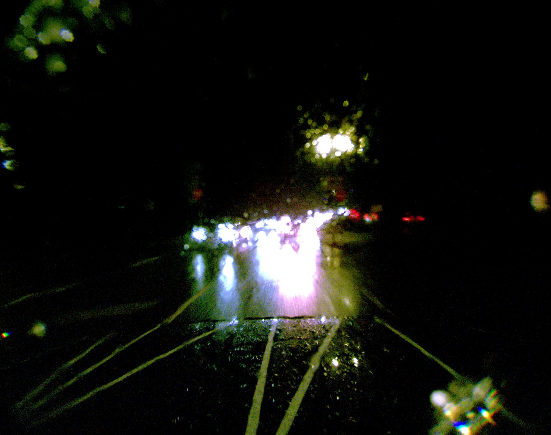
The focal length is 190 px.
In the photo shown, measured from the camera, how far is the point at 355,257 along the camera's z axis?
939 centimetres

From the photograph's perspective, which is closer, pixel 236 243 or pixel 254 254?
pixel 254 254

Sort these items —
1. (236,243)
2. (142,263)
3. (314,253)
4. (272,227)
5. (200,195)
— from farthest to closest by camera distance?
(272,227), (200,195), (236,243), (314,253), (142,263)

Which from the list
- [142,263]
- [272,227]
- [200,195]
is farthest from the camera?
[272,227]

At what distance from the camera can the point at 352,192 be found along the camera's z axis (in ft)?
41.7

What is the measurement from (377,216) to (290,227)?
79.5ft

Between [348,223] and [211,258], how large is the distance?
267 inches

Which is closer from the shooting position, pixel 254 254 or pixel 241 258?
pixel 241 258

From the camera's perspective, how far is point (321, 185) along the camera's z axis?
13201 mm

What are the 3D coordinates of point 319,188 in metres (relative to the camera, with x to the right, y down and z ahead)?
(2.90, -2.15, 13.21)

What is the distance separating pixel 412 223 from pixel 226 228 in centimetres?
1869

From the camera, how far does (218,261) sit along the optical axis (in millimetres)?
7307

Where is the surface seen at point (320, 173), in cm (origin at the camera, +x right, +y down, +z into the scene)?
(292, -311, 1302)

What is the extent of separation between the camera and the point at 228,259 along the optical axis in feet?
25.1

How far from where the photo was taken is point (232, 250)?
9.55 meters

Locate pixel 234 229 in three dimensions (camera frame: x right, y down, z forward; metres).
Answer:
(-2.24, 0.51, 10.37)

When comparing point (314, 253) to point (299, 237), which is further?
point (299, 237)

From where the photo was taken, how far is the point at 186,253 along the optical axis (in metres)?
9.03

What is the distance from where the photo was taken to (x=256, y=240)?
44.3 ft

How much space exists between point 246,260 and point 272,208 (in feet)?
168

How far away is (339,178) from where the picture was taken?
13009 millimetres

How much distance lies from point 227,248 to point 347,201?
324 inches

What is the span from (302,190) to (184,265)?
9107 mm
